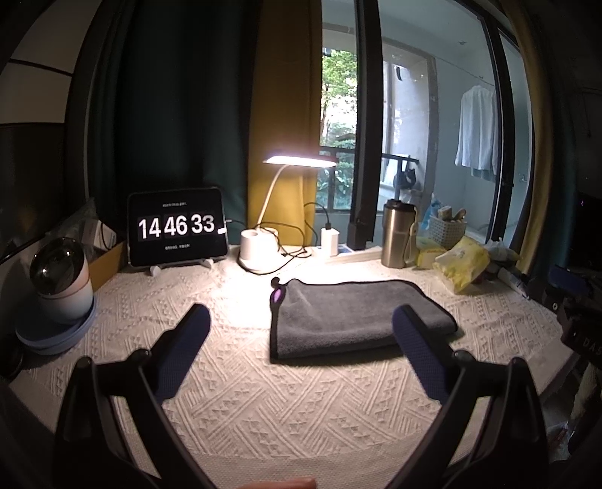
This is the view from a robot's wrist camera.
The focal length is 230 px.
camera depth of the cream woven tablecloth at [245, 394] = 21.7 cm
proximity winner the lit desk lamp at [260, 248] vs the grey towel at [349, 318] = the grey towel
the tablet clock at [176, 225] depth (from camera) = 49.4 cm
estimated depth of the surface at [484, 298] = 38.6 cm
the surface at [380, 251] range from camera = 60.6 cm
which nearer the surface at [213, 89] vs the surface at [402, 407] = the surface at [402, 407]
